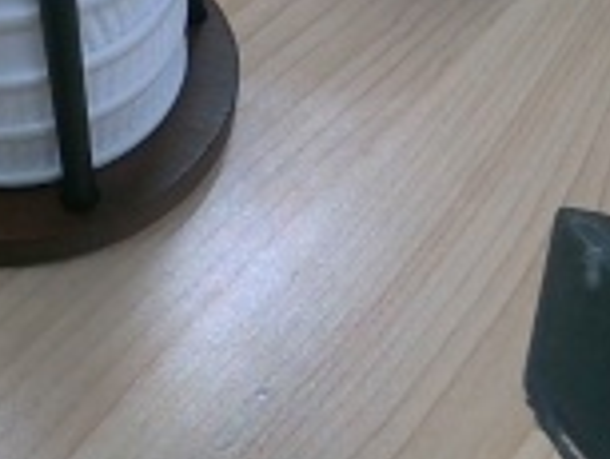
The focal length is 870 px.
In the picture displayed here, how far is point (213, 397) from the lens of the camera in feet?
0.581

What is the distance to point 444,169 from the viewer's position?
22.4cm

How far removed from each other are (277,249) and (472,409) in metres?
0.054

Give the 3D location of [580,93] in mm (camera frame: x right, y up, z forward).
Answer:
(71, 35, 247)

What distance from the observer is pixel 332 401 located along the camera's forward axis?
0.182 meters

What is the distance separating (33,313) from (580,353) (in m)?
0.128

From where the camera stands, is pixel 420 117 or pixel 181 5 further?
pixel 420 117

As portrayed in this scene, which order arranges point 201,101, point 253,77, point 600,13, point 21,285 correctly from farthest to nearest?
point 600,13
point 253,77
point 201,101
point 21,285

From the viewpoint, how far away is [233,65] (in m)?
0.216

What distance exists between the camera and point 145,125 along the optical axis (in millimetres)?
194

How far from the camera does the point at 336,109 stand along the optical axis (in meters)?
0.231

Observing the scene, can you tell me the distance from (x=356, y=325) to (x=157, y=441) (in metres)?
0.051

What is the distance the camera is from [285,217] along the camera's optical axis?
0.679 ft

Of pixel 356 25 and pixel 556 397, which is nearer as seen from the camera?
pixel 556 397

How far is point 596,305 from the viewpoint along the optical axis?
82 mm

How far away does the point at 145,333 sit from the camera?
183mm

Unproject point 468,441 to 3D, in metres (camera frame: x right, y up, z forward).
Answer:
(0.032, -0.043, 0.182)

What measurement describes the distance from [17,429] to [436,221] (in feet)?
0.355

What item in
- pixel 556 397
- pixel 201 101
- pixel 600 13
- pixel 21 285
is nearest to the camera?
pixel 556 397

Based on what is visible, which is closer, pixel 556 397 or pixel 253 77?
pixel 556 397

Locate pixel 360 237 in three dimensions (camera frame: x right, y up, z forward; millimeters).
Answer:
(12, -2, 208)

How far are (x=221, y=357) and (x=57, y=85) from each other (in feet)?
0.218
